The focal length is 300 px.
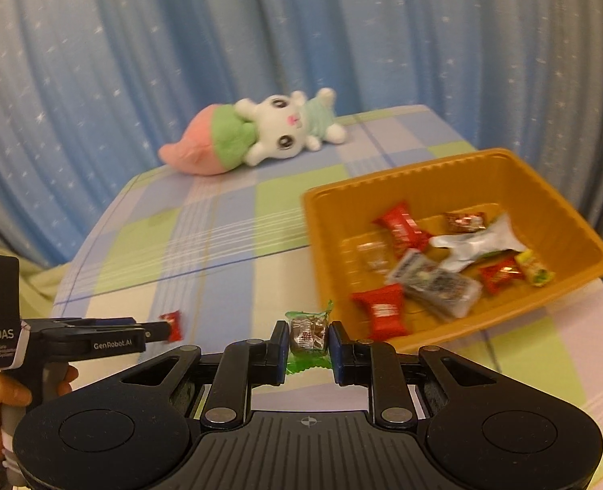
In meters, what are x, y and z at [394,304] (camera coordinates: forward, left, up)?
(0.252, -0.081, -0.051)

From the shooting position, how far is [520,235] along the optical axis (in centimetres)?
28.6

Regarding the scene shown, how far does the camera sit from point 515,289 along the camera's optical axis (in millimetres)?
243

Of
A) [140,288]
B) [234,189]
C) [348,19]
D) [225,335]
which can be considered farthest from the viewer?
[348,19]

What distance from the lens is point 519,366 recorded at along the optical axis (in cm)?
19.2

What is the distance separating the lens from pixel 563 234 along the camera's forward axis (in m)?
0.220

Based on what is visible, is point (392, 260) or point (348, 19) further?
point (348, 19)

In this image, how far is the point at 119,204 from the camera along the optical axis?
2.078 feet

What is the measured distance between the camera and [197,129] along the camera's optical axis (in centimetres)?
49.9

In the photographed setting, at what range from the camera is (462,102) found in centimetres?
72.6

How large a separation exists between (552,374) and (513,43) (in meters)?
0.797

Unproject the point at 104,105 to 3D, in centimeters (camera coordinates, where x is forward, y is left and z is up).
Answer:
(63.9, 54.7, 39.4)

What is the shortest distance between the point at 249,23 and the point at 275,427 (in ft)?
2.362

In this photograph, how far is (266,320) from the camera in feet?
0.994

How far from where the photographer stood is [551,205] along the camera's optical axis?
236 millimetres

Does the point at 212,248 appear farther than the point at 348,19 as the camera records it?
No

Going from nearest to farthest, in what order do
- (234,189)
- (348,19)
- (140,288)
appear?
(140,288) < (234,189) < (348,19)

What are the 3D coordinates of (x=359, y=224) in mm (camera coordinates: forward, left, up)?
(348, -68, 25)

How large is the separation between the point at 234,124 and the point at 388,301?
1.363 feet

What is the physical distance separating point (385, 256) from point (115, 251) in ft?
1.534

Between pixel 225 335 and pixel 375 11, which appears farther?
pixel 375 11

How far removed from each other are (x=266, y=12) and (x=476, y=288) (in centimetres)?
68.4

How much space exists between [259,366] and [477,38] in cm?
93.1
